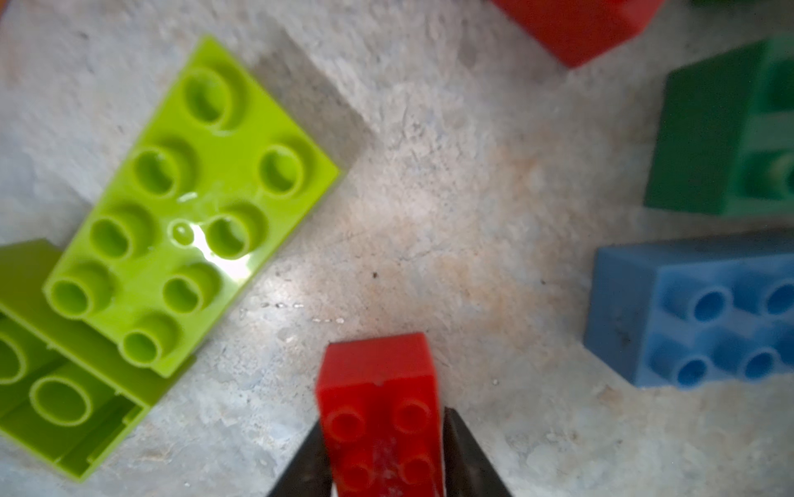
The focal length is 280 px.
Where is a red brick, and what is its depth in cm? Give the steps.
Location: (375, 378)
Endpoints: (322, 426), (439, 413)
Apparent size = sqrt((439 - 322)**2 + (426 - 413)**2) = 118 px
Physical size ~ 3.0 cm
Depth = focal length * physical size / apparent size = 280 * 3.0 / 118 = 7.1 cm
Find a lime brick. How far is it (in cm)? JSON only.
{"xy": [188, 206], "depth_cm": 5.8}
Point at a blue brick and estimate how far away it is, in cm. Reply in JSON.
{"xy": [696, 310], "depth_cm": 6.8}
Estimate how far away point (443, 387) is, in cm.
9.6
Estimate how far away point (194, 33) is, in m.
0.068
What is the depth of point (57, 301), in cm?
6.1
